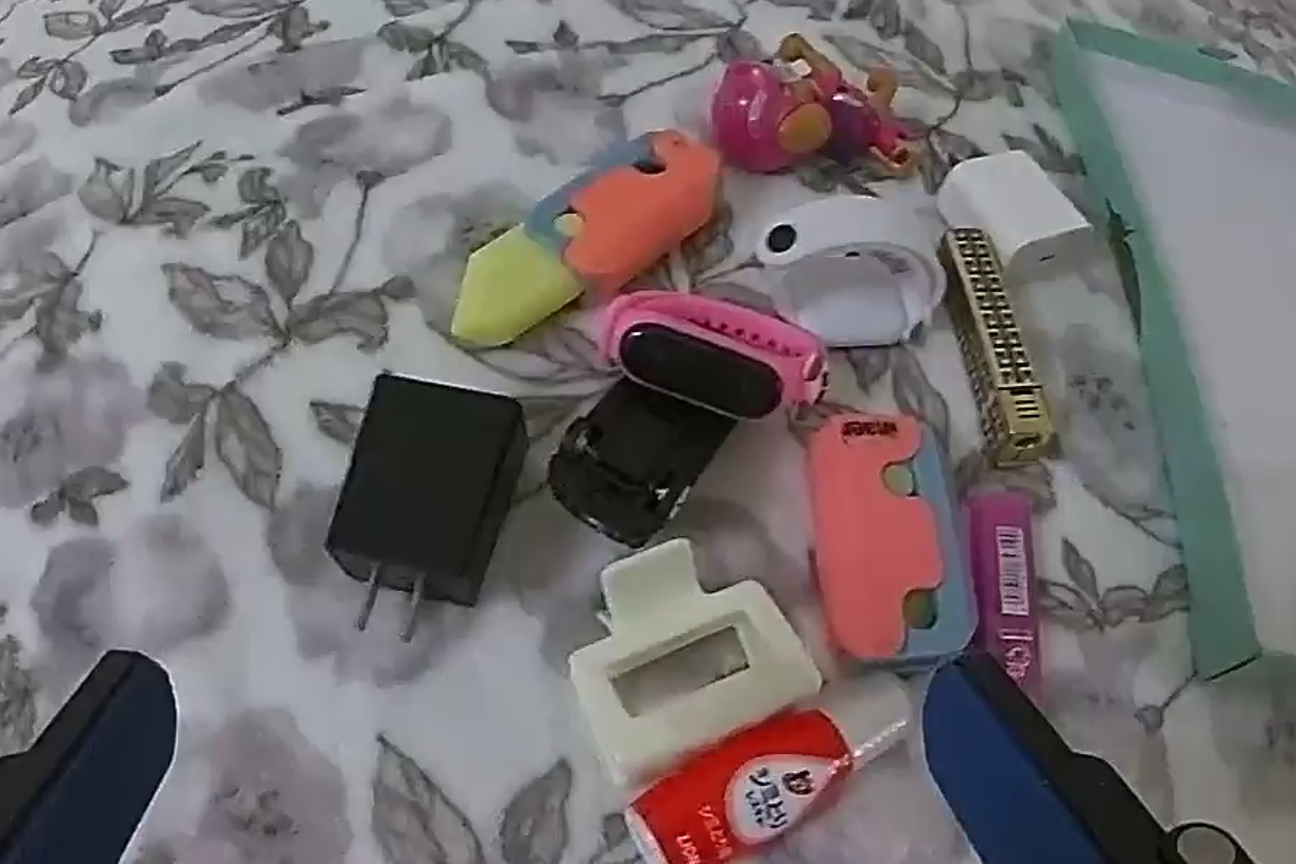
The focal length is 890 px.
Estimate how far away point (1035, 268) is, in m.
0.280
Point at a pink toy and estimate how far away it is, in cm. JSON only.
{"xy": [776, 114], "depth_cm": 29.5}
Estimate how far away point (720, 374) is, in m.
0.232
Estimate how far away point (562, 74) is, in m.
0.353
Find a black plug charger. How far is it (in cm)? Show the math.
Location: (439, 452)
Endpoints: (343, 484), (499, 532)
Size in the image = sqrt((499 - 343)^2 + (532 - 484)^2) = 163 px
Real size: about 4.3 cm
Distance from the camera = focal length * real size / size in the image = 890 * 4.3 / 163 = 23.5 cm
